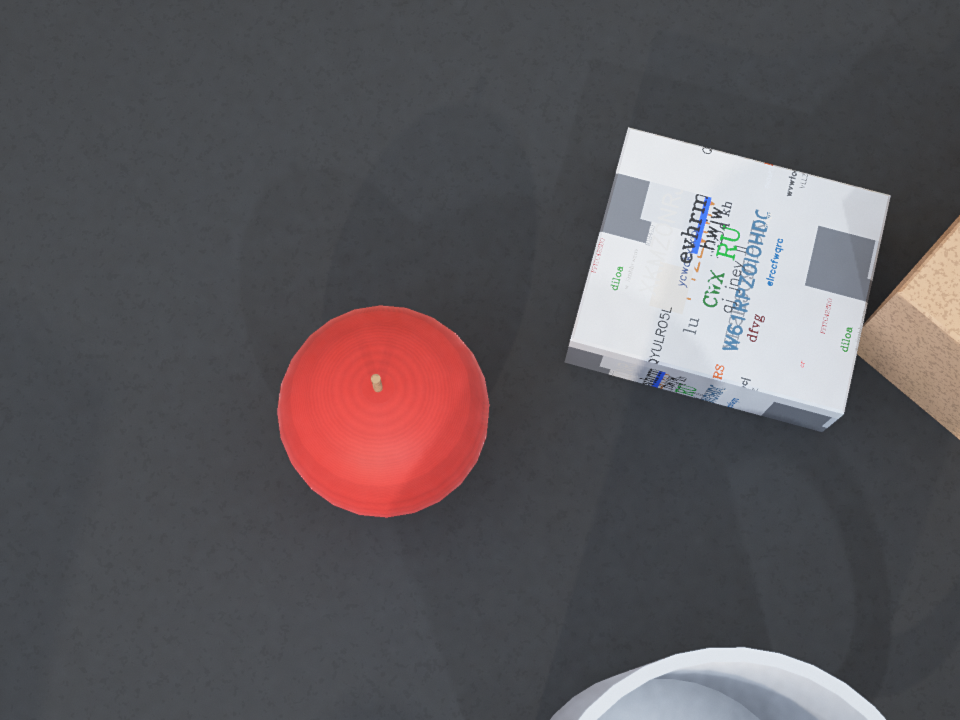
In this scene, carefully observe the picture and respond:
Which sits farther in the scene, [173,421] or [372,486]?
[173,421]

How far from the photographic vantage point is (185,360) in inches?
16.96

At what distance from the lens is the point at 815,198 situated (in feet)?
1.37

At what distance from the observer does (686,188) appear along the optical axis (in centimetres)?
41.9

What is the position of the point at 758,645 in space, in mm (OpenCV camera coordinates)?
(83, 85, 410)

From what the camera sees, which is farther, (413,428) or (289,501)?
(289,501)

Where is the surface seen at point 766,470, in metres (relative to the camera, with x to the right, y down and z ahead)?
(0.089, 0.034, 0.423)

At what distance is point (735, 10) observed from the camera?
1.524ft

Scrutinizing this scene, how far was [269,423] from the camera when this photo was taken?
0.43 m

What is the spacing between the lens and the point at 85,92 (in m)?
0.45

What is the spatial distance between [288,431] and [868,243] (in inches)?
7.20

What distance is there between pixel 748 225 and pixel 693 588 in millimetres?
111

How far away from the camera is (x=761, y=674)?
321mm

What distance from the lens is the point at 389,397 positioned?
37.0 centimetres

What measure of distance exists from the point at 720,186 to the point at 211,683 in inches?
8.43

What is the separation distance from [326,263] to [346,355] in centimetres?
7.2

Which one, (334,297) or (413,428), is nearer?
(413,428)

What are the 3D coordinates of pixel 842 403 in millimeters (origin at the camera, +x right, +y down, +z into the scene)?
(106, 13, 402)

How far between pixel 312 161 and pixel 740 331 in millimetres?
150

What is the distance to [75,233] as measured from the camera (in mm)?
442

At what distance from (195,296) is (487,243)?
3.74 inches
